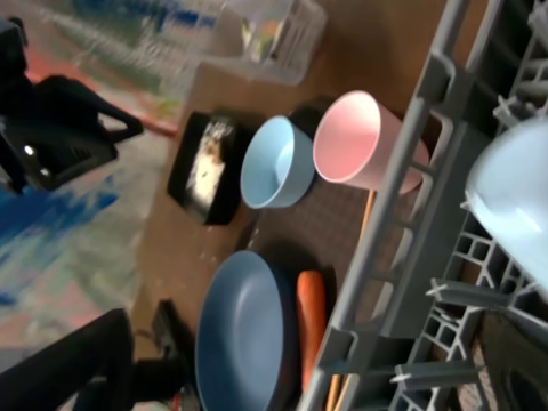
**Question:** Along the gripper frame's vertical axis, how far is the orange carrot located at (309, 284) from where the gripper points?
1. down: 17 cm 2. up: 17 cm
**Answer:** 1.

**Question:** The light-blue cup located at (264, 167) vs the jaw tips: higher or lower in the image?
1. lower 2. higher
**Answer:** 2.

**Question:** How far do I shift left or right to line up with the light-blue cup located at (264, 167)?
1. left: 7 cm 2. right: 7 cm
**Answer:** 1.

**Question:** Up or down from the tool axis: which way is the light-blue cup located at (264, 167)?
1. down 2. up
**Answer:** 1.

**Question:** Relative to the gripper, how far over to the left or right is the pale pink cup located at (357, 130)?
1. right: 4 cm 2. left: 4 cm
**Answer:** 1.

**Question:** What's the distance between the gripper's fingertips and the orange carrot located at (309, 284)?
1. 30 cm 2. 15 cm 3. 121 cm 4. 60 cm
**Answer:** 1.

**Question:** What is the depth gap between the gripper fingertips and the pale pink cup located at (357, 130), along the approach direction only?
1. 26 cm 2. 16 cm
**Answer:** 1.

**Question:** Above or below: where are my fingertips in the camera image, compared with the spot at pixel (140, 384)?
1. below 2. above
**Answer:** 2.

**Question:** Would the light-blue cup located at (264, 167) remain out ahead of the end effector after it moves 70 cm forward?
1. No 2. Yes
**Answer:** 1.

